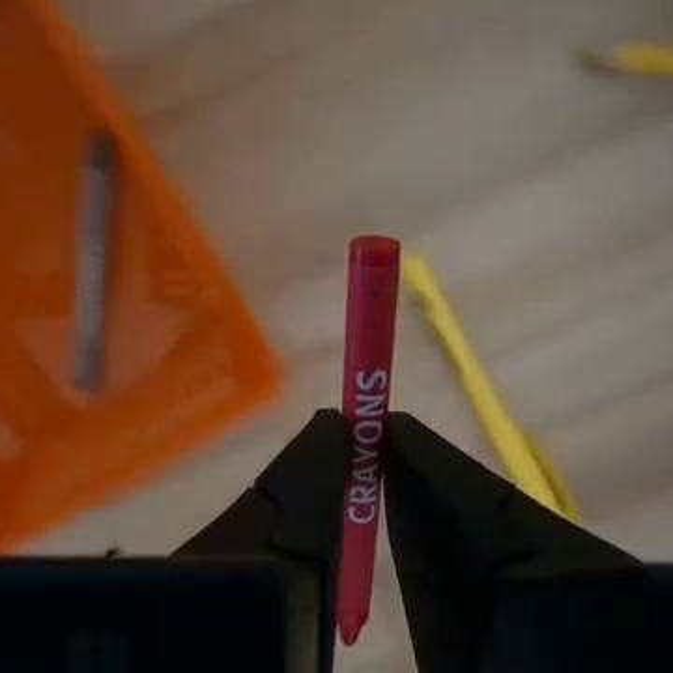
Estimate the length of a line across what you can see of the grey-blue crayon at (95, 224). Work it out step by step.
True size ~ 8.6 cm
Edge pixels: (85, 391), (101, 131)
Apparent size = sqrt((101 - 85)**2 + (391 - 131)**2) = 260 px
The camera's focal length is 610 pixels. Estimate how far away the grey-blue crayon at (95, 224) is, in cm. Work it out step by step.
Distance from the camera = focal length * true size / apparent size = 610 * 8.6 / 260 = 20.2 cm
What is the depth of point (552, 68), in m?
0.198
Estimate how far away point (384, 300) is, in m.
0.086
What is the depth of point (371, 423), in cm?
9.6
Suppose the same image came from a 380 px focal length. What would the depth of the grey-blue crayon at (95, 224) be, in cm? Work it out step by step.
Distance from the camera = focal length * true size / apparent size = 380 * 8.6 / 260 = 12.6 cm
